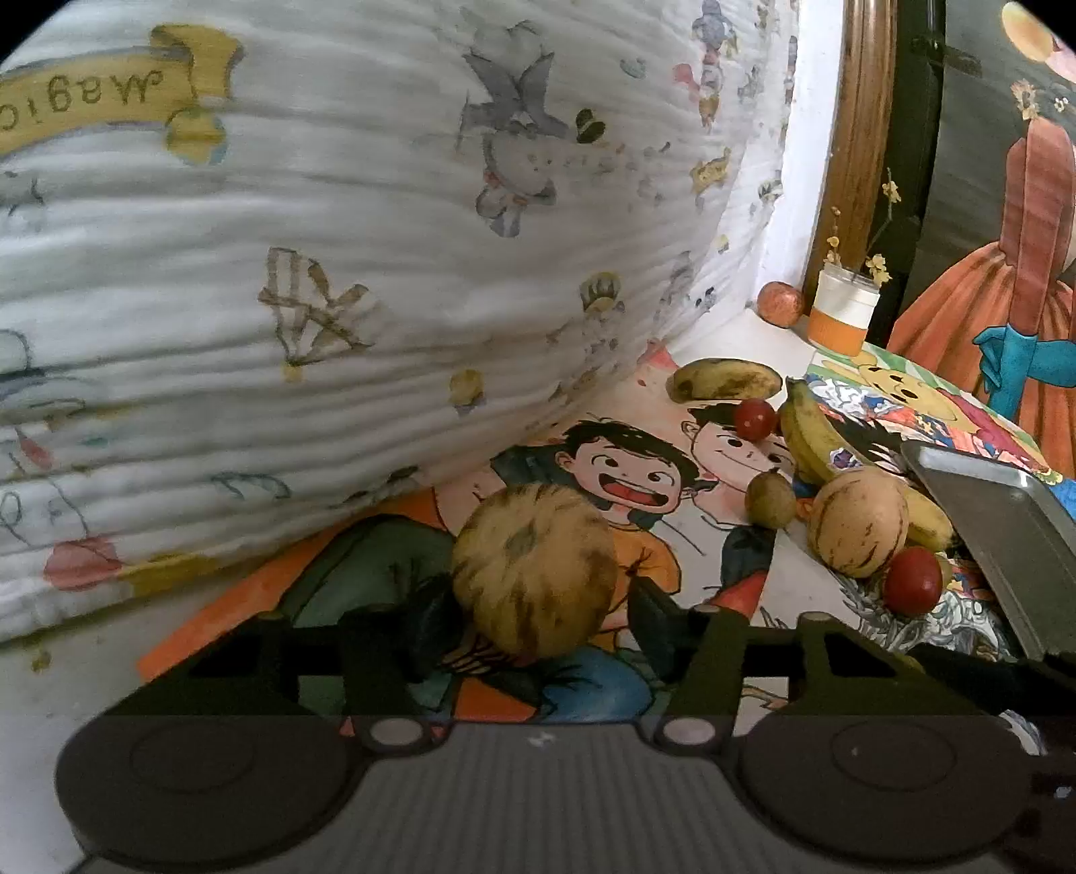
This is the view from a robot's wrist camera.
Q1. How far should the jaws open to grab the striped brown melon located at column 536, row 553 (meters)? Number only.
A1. 0.044

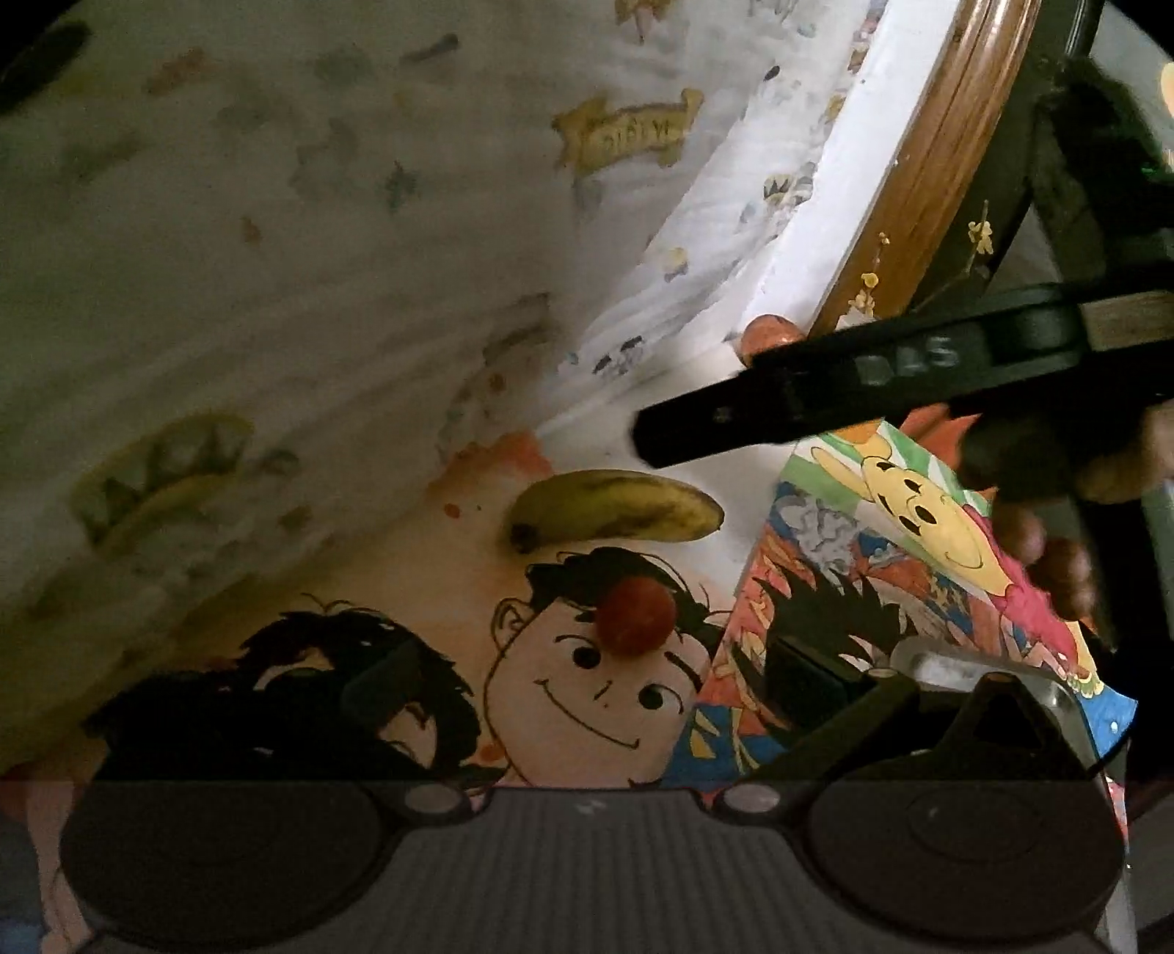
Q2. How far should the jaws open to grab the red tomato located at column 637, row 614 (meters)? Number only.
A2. 0.028

